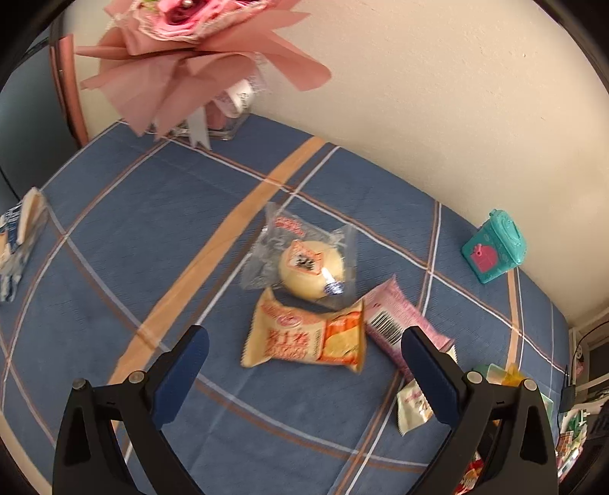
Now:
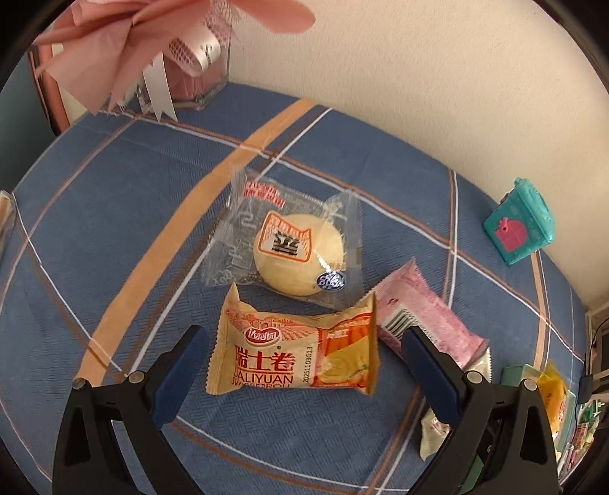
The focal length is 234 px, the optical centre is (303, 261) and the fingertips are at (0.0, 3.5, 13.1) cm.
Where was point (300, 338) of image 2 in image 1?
[313, 323]
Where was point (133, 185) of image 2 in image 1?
[174, 203]
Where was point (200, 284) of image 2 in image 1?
[238, 287]
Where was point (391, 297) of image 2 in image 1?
[375, 302]
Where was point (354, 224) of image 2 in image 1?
[352, 250]
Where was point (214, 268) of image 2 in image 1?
[251, 276]
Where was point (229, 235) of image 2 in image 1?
[263, 254]
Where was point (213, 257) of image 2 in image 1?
[250, 268]
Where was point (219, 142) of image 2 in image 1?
[247, 175]
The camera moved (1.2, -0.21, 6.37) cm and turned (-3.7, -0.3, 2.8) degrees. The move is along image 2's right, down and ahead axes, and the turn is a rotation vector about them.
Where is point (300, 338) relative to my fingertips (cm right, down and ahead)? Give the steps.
In image 1: (313, 323)
Lens distortion: small
Corrected for the turn = (313, 323) rotated by (3.7, 0.3, -2.8) degrees = (317, 307)
Parallax in y = 307 - 338 = -31 px
Pixels from centre = 307 - 261 = 46 px
Depth = (focal length * move down - pixels from centre * move ahead) / parallax = (234 * (-0.21) - 46 * 6.37) / (-31) = (-49.14 - 293.02) / (-31) = -342.16 / (-31) = 11.0 cm
Right of the camera = (x - centre x) * depth / focal length = (300 - 303) * 11.0 / 234 = -0.1 cm
Down from the camera = (y - centre y) * depth / focal length = (338 - 261) * 11.0 / 234 = 3.6 cm
Offset = (right, down, depth) - fingertips = (-0.1, 3.6, 11.0) - (0.0, 3.5, 13.1) = (-0.1, 0.1, -2.1) cm
Between the fingers? yes
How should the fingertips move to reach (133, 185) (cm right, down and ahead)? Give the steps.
In image 1: (174, 203)
Lens distortion: too large to triangulate
Depth ~ 17.5 cm
Right of the camera ~ -16.5 cm
Down from the camera ~ -7.4 cm
Offset = (right, down, depth) - fingertips = (-16.5, -7.4, 17.5) - (0.0, 3.5, 13.1) = (-16.5, -10.9, 4.4) cm
Between the fingers? no
